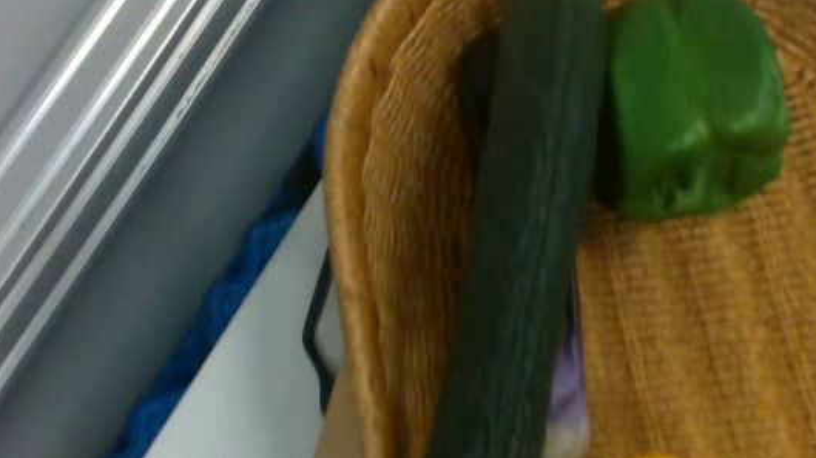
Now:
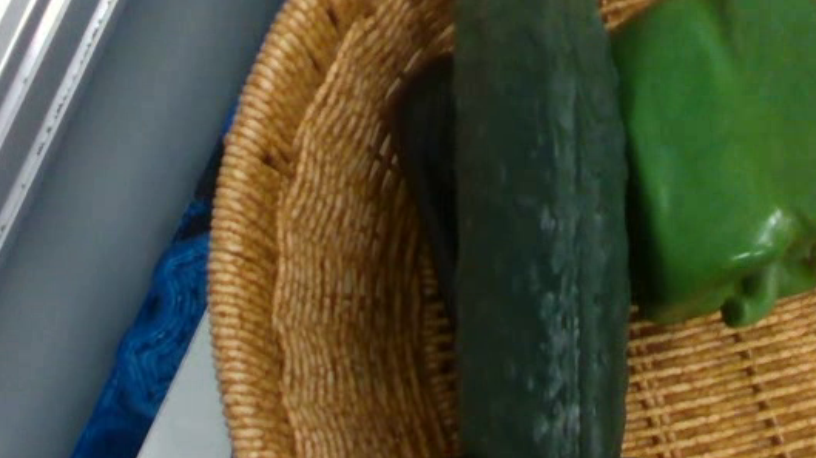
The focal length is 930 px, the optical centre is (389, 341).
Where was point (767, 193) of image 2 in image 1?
[693, 110]
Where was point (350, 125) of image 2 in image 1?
[427, 67]
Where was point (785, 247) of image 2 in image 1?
[704, 147]
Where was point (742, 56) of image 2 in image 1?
[687, 29]
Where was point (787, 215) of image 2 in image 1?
[705, 123]
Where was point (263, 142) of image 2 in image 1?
[371, 53]
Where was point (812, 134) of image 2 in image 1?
[725, 77]
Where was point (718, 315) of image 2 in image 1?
[666, 219]
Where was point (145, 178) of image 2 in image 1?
[246, 164]
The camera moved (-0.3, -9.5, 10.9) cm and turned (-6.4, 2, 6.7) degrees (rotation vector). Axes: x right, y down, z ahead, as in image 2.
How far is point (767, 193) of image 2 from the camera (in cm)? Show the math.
In image 1: (693, 110)
Lens distortion: small
Corrected for the turn = (693, 110) rotated by (6.4, -2, -6.7) degrees = (632, -34)
Shift in y = -34 - 193 = -227 px
Pixels from centre = -34 - 341 = -375 px
Depth = (focal length * move down - pixels from centre * move ahead) / shift = (930 * (-9.5) - (-375) * 10.9) / (-227) = (-8835 - (-4087.5)) / (-227) = -4747.5 / (-227) = 20.9 cm
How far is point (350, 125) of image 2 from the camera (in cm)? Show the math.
In image 1: (427, 67)
Lens distortion: small
Corrected for the turn = (427, 67) rotated by (6.4, -2, -6.7) degrees = (356, -51)
Shift in y = -51 - 125 = -176 px
Pixels from centre = -51 - 341 = -392 px
Depth = (focal length * move down - pixels from centre * move ahead) / shift = (930 * (-9.5) - (-392) * 10.9) / (-176) = (-8835 - (-4272.8)) / (-176) = -4562.2 / (-176) = 25.9 cm
